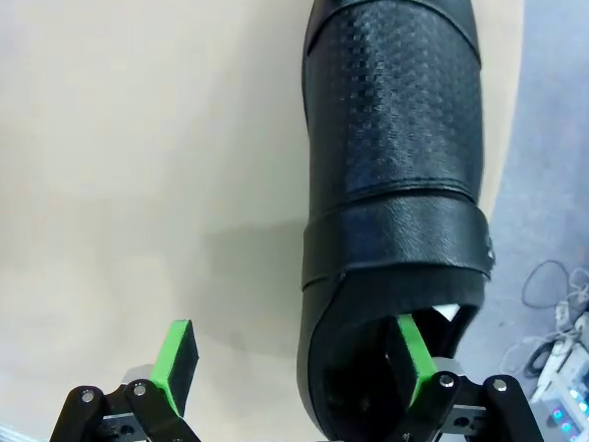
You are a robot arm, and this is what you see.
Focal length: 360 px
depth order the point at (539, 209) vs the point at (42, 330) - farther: point at (539, 209)
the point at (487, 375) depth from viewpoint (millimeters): 1566
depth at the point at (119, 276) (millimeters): 208
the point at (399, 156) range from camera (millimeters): 116
